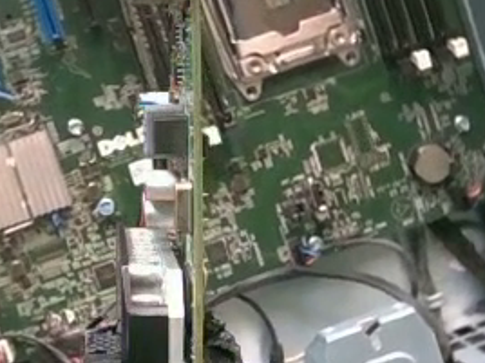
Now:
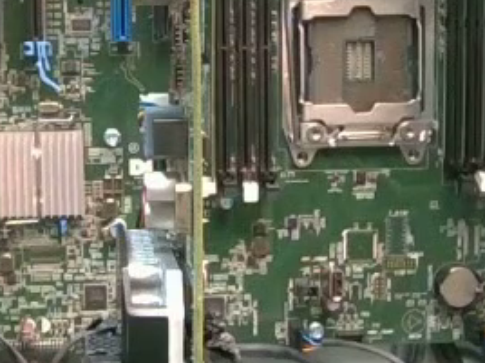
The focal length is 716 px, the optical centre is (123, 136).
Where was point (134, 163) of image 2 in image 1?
[103, 145]
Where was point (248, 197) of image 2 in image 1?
[213, 141]
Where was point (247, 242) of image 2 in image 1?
[227, 183]
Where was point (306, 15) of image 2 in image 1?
out of view
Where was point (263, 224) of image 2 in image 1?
[236, 163]
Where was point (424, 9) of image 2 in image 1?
out of view
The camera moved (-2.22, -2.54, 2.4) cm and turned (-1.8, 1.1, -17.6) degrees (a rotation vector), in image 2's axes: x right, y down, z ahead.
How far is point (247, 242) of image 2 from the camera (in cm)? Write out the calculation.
Same point in image 1: (227, 183)
Lens distortion: small
Corrected for the turn = (227, 183) rotated by (1.8, -1.1, 17.6) degrees = (197, 188)
Disparity in y = 188 - 242 = -54 px
Pixels from centre = 188 - 136 = 52 px
Depth = (focal length × move down - pixels from centre × move ahead) / disparity = (716 × (-2.54) - 52 × 2.4) / (-54) = (-1818.64 - 124.8) / (-54) = -1943.44 / (-54) = 36.0 cm
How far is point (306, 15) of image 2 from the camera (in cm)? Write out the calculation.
Same point in image 1: out of view, so can't triangulate
Depth ≈ 34.0 cm
